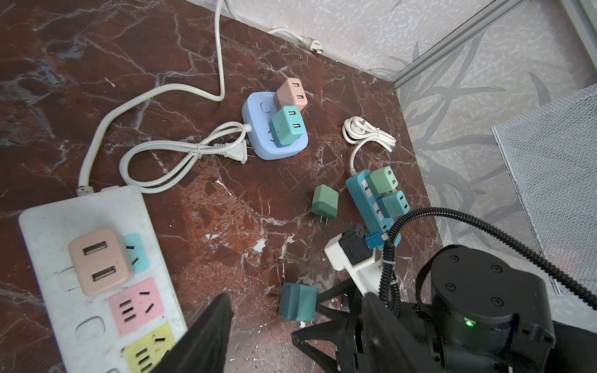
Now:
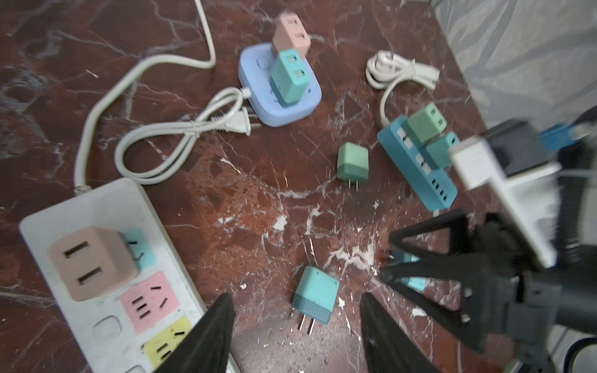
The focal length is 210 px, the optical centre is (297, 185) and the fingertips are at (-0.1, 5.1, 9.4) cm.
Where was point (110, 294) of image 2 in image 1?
[100, 295]
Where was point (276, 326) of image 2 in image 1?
[244, 341]
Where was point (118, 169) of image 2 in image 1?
[121, 175]
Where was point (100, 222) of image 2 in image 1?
[103, 223]
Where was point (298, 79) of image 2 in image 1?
[295, 130]
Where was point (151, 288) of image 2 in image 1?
[140, 293]
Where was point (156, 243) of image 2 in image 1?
[151, 251]
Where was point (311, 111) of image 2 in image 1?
[297, 153]
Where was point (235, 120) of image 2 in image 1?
[235, 149]
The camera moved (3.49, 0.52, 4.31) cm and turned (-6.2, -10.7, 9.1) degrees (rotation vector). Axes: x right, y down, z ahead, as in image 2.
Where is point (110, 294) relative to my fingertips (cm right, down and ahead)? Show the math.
In image 1: (100, 295)
Lens distortion: small
Without the rotation = (100, 295) rotated by (6.2, 10.7, -9.1) degrees = (184, 277)
Disparity in x = 184 - 110 = 74 px
Pixels from centre = 184 - 297 = -113 px
Depth = (focal length · move right - pixels from centre · move ahead) / disparity = (210 · 3.49 - (-113) · 4.31) / 74 = (732.9 - (-487.03)) / 74 = 1219.93 / 74 = 16.5 cm
Right of the camera ≈ -14.8 cm
Down from the camera ≈ 8.1 cm
From the fingertips = (right, down, depth) - fingertips = (-14.8, 8.1, 16.5) - (-0.1, 5.1, 9.4) = (-14.7, 3.0, 7.1) cm
Between the fingers? no
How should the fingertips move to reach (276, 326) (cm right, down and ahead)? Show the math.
In image 1: (244, 341)
Lens distortion: small, but non-square pixels can throw off triangulation
Depth by eye ≈ 23.6 cm
Right of the camera ≈ -2.3 cm
Down from the camera ≈ 14.8 cm
From the fingertips = (right, down, depth) - fingertips = (-2.3, 14.8, 23.6) - (-0.1, 5.1, 9.4) = (-2.2, 9.7, 14.2) cm
Between the fingers? no
